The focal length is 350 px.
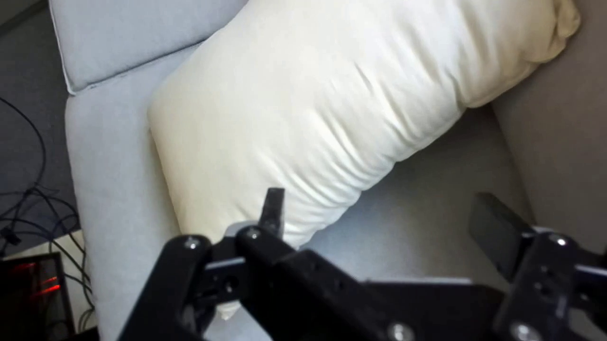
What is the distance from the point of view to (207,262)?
0.105 meters

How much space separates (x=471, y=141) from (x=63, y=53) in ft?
2.113

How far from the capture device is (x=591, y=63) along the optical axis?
0.800 feet

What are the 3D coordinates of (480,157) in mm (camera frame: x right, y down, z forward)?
(195, -15, 391)

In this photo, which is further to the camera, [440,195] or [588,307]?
[440,195]

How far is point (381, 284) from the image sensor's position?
0.306 ft

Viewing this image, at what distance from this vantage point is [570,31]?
0.825ft

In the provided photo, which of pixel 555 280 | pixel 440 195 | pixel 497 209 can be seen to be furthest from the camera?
pixel 440 195

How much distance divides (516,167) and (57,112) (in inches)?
58.38

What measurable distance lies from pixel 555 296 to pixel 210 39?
366 mm

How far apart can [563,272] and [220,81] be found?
30.0cm

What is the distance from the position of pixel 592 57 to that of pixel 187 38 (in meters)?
0.487

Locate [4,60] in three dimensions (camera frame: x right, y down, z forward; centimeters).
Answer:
(-119.3, -43.3, 137.7)

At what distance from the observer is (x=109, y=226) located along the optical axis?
51.8 centimetres

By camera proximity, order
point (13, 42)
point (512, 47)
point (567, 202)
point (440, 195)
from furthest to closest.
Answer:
1. point (13, 42)
2. point (440, 195)
3. point (567, 202)
4. point (512, 47)

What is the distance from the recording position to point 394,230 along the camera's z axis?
0.410 m

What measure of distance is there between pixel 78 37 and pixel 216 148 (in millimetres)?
436

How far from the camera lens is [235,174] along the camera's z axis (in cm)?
31.8

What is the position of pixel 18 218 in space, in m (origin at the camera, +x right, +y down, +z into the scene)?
(-1.076, 0.181, 1.299)

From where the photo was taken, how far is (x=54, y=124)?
1.288m

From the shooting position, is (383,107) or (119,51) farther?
(119,51)

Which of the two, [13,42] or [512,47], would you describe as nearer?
[512,47]

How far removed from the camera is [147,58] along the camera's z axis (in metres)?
0.539
